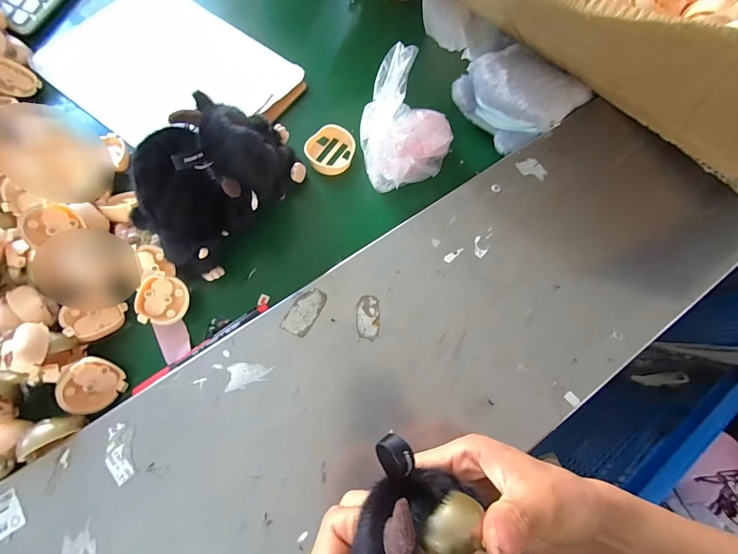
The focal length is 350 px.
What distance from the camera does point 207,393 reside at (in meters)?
0.31

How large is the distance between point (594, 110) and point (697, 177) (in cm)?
13.5

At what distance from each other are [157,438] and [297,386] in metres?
0.12

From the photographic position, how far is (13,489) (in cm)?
28.6

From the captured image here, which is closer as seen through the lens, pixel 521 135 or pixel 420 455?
pixel 420 455

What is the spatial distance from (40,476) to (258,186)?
0.997 feet

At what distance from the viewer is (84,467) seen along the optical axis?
0.29m

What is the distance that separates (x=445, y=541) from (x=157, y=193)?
331 millimetres

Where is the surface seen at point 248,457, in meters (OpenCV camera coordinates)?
(-0.102, 0.153, 0.296)

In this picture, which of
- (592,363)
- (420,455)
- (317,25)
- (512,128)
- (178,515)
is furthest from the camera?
(317,25)

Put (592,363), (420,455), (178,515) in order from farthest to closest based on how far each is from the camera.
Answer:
(592,363) → (178,515) → (420,455)

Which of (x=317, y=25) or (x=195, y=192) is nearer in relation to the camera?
(x=195, y=192)

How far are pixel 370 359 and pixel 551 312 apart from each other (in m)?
0.19

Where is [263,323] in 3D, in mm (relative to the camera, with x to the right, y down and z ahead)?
(-101, 44, 334)

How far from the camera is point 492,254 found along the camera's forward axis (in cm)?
36.5

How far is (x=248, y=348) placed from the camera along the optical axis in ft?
1.07

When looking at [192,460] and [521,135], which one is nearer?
[192,460]

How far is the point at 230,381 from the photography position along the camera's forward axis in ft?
1.04

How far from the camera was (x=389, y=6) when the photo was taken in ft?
1.64

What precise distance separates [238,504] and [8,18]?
66.3 cm

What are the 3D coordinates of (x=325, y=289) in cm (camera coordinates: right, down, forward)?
(-4.3, 1.2, 34.7)

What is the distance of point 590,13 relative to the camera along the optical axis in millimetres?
280

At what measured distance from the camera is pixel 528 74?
1.357 feet
